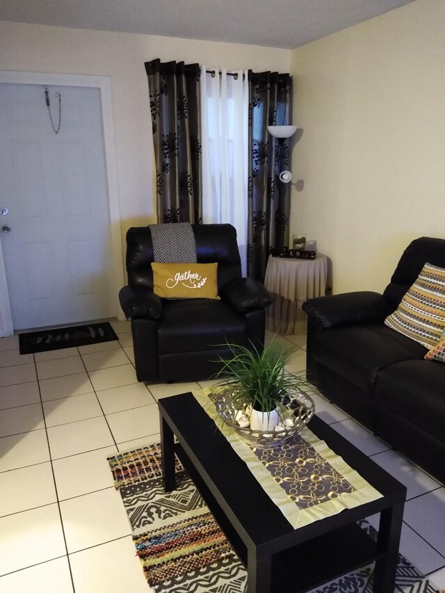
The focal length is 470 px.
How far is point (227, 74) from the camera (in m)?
4.031
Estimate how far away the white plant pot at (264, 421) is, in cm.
165.5
